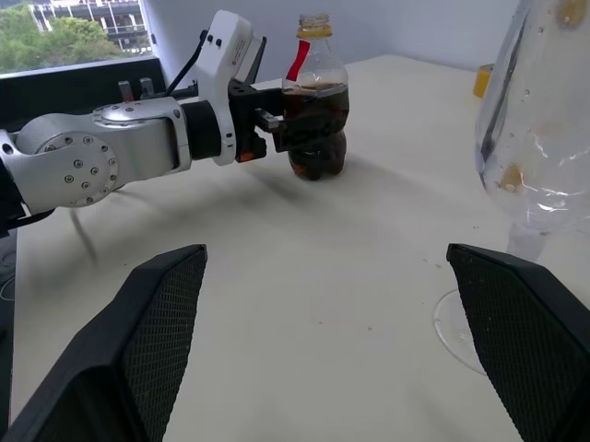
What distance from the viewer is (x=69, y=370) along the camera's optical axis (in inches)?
2.20

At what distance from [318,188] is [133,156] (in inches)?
7.16

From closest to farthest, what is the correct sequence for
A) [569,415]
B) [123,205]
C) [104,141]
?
[569,415] < [104,141] < [123,205]

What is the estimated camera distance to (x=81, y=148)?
0.877ft

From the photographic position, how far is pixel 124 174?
29.9 centimetres

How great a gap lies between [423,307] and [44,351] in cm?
25.6

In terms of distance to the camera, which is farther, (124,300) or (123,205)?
(123,205)

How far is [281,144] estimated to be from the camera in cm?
34.7

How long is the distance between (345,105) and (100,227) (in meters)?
0.266

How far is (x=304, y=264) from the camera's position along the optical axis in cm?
29.2

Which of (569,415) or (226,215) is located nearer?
(569,415)

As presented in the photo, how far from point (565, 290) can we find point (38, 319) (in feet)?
1.019

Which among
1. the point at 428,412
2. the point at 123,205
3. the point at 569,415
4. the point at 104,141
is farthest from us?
the point at 123,205

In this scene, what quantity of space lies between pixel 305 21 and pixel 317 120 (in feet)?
0.286

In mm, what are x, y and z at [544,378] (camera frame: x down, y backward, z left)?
(29, -66, -46)

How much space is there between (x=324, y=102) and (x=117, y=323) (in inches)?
12.24

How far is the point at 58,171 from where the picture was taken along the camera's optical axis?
262 millimetres

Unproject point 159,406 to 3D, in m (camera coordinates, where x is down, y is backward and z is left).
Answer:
(0.036, -0.069, 0.025)

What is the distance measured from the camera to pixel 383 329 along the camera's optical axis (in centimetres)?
23.5

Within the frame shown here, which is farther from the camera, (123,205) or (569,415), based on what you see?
(123,205)

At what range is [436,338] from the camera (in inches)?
8.88

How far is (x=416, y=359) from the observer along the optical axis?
0.702 ft

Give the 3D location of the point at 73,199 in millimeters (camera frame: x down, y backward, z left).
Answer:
(-15, -280, 166)
